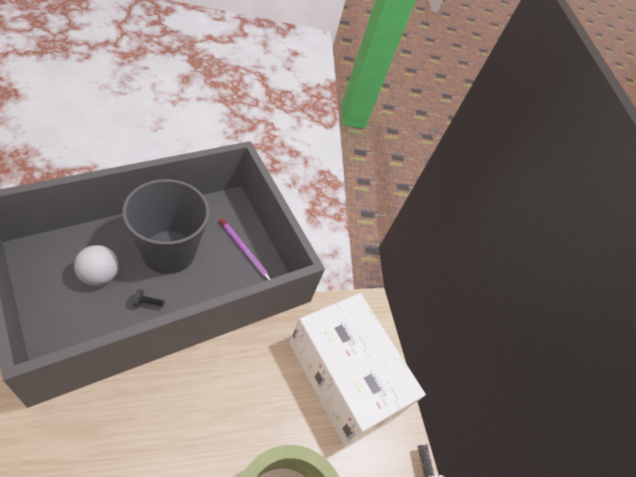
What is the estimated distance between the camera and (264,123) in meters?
0.730

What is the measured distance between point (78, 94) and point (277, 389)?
50.7cm

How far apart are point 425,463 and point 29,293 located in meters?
0.439

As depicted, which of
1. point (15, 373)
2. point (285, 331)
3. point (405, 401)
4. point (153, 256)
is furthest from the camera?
point (285, 331)

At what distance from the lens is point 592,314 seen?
656mm

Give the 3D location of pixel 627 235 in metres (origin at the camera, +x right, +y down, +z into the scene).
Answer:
(0.400, -0.004, 0.613)

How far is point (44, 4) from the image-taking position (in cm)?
77.8

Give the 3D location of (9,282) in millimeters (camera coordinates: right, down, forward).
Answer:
(-316, 45, 487)

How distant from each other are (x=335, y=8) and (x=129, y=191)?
0.565 meters

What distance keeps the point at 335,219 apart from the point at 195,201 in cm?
20.2

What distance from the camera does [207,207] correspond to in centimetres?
51.0

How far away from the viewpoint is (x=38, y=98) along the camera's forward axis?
65.8 cm

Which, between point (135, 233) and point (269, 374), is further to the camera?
point (269, 374)

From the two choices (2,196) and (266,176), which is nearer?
(2,196)

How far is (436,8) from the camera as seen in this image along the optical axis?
2608 millimetres

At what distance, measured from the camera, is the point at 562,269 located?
72.2 cm

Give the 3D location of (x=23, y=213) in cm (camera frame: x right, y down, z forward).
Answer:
(-31.2, -2.6, 50.2)

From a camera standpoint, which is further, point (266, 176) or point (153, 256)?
point (266, 176)

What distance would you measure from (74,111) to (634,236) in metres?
0.761

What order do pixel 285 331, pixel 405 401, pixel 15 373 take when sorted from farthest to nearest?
pixel 285 331
pixel 405 401
pixel 15 373

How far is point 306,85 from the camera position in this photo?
80.9 cm

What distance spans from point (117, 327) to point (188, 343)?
76 mm

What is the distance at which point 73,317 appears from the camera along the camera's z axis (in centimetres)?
49.0
